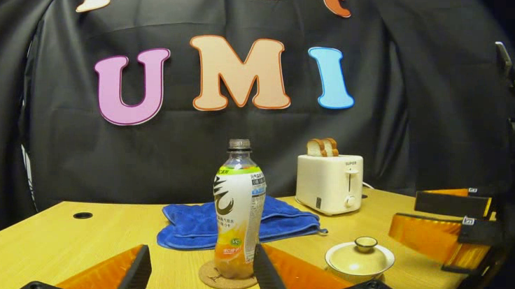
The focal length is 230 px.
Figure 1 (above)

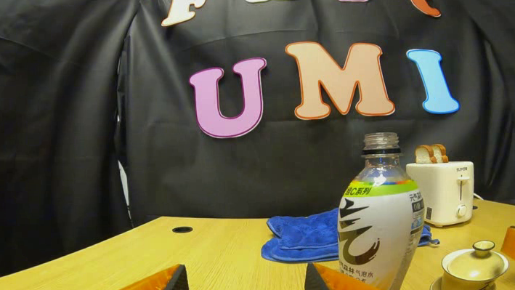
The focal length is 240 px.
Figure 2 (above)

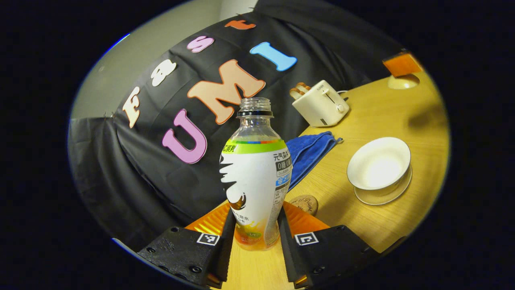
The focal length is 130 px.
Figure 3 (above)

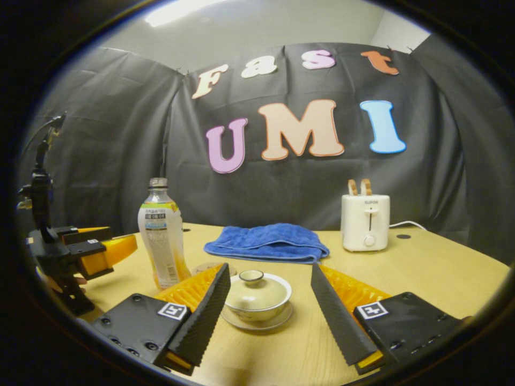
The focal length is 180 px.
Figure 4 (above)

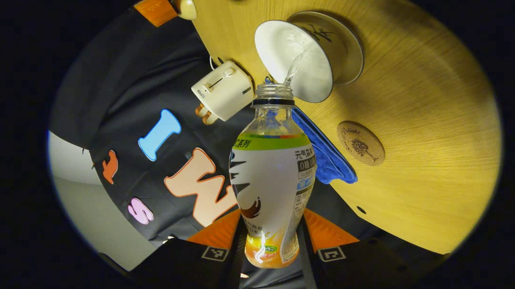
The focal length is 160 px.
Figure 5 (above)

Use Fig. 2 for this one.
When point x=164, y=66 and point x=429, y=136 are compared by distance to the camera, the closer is point x=429, y=136.
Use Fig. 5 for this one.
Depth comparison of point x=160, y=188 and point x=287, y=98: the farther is point x=160, y=188.
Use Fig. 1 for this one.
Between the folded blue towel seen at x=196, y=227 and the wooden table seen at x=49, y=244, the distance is 25.2cm.
